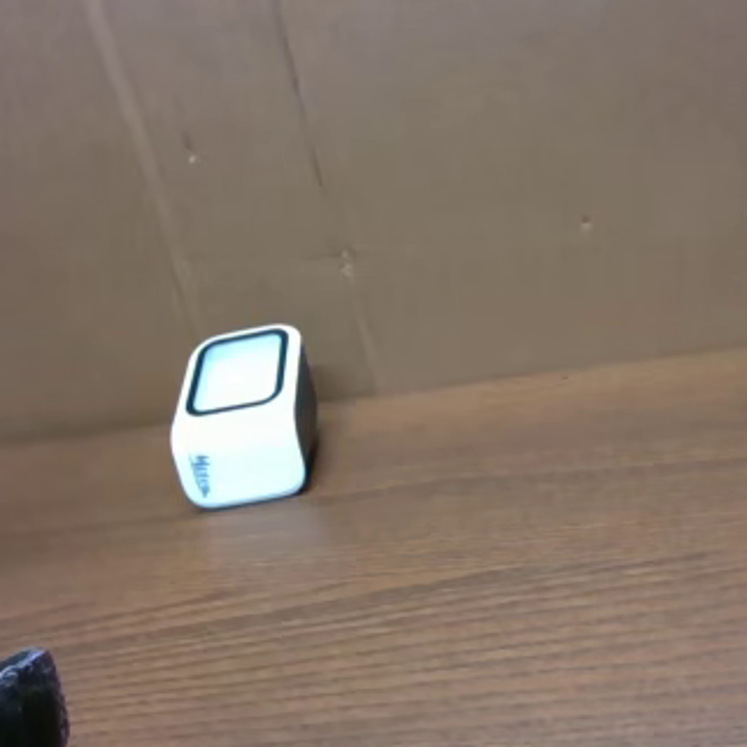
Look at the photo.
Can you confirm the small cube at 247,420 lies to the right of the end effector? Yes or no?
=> No.
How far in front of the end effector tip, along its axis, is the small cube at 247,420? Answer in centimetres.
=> 39.4 cm.
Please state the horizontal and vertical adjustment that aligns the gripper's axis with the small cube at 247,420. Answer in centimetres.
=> 12.3 cm left and 14.5 cm down.
